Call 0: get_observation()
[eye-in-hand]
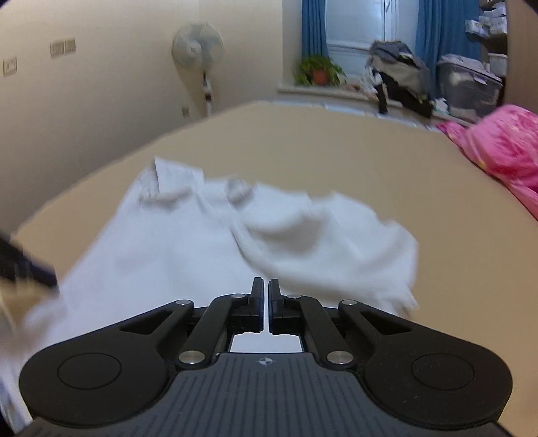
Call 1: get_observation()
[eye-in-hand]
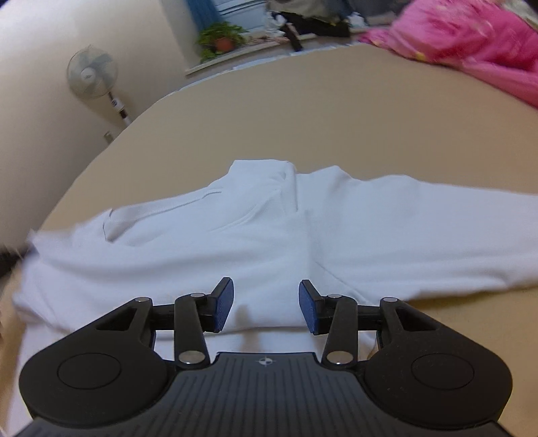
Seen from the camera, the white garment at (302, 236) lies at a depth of 23 centimetres.
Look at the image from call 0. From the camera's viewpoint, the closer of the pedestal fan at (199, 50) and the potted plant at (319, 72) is the pedestal fan.
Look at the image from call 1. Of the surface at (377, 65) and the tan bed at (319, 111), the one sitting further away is the surface at (377, 65).
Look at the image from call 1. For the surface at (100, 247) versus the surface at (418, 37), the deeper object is the surface at (418, 37).
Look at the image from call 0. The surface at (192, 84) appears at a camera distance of 187 centimetres.
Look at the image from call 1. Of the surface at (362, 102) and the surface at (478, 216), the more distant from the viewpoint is the surface at (362, 102).
